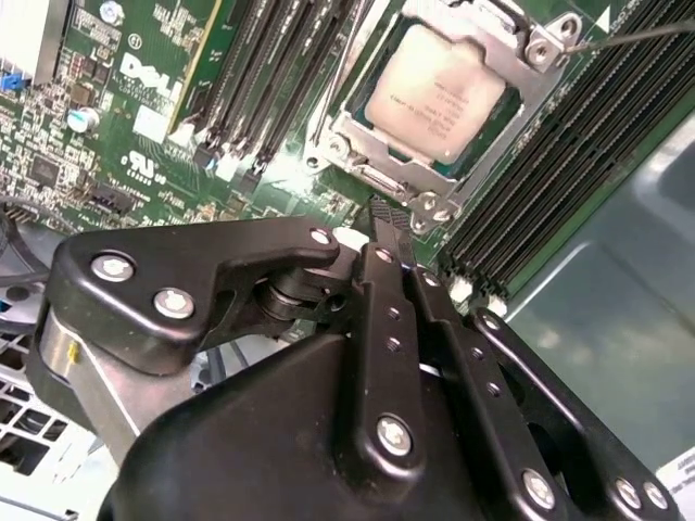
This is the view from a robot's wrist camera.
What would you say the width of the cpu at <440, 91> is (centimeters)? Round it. 4 cm
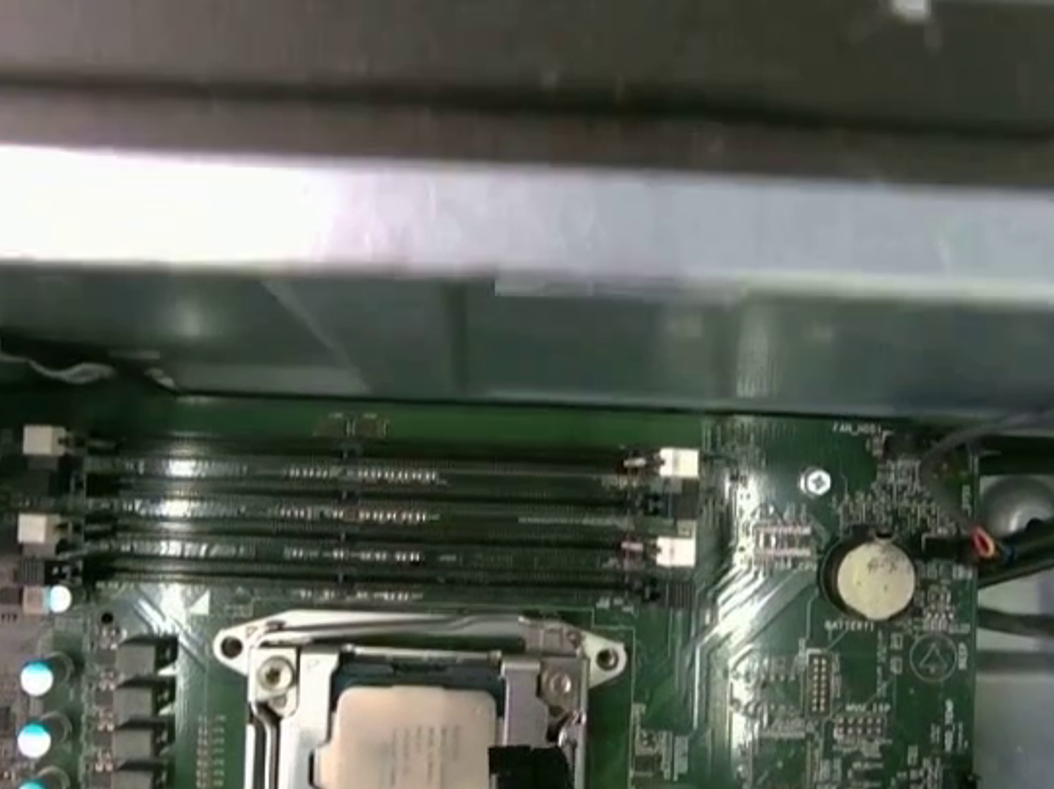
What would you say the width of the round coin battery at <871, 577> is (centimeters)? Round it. 2 cm
